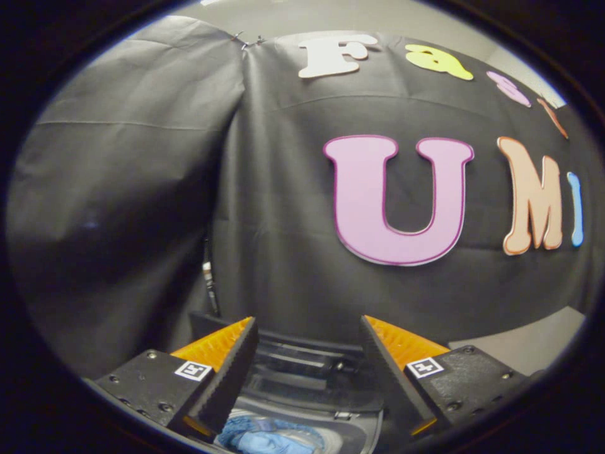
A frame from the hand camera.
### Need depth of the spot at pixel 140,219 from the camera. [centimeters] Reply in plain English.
The distance between the lens and the spot at pixel 140,219 is 29.1 cm.

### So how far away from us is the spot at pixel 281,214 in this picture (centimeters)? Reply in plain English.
The camera is separated from the spot at pixel 281,214 by 43.6 cm.

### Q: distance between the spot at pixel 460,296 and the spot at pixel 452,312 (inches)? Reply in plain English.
The spot at pixel 452,312 lies at a distance from the spot at pixel 460,296 of about 1.7 in.

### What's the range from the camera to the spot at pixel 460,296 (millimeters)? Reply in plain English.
The camera is separated from the spot at pixel 460,296 by 310 mm.

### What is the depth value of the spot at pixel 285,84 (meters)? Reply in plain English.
Along the camera's viewing axis, the spot at pixel 285,84 is 0.436 m out.

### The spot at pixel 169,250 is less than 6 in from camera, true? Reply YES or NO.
NO

